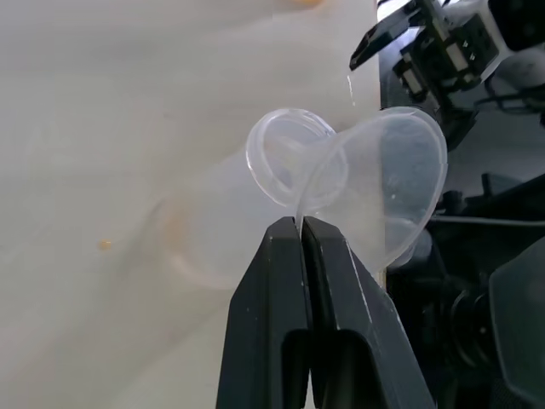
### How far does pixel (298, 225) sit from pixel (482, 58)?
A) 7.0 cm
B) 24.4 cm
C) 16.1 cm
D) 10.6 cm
B)

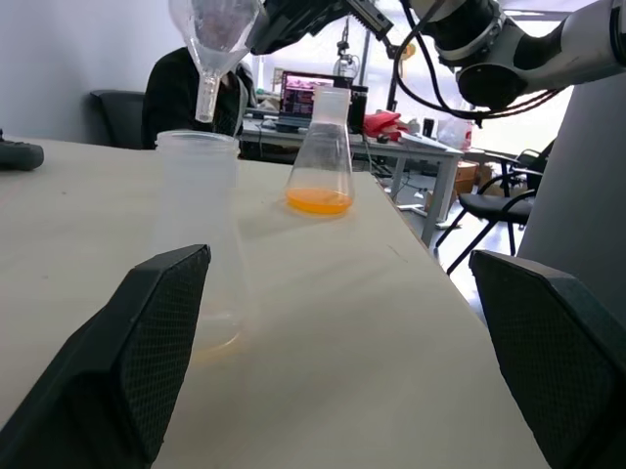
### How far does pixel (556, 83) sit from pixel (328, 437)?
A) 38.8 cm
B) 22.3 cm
A)

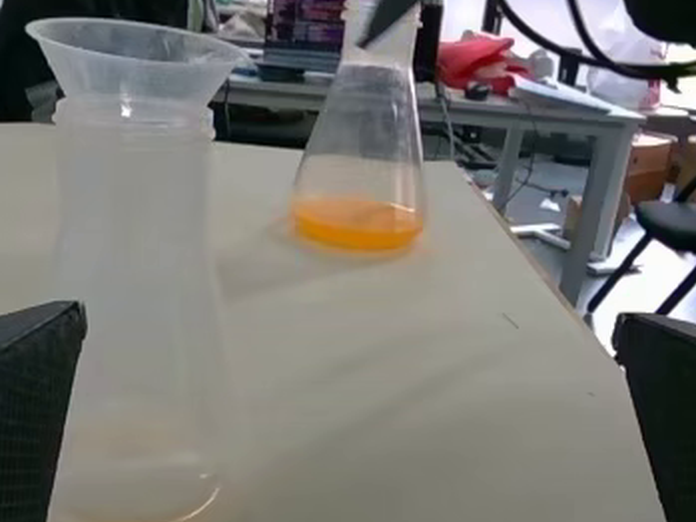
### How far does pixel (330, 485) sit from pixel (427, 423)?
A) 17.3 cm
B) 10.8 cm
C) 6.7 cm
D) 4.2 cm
C)

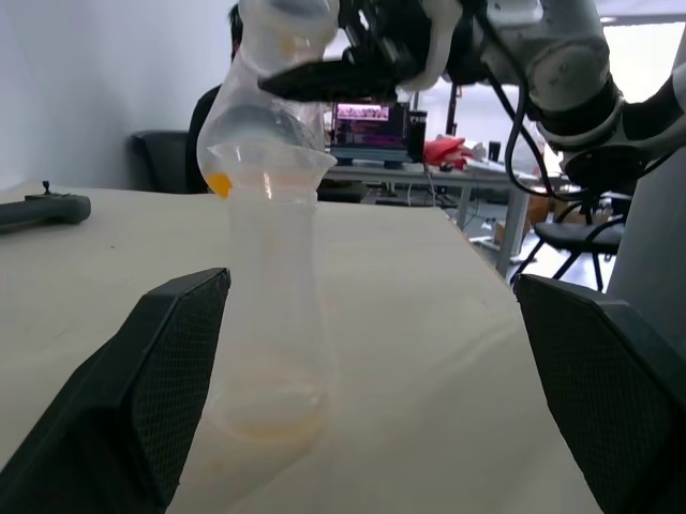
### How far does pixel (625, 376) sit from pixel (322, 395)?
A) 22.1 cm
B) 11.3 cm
A)

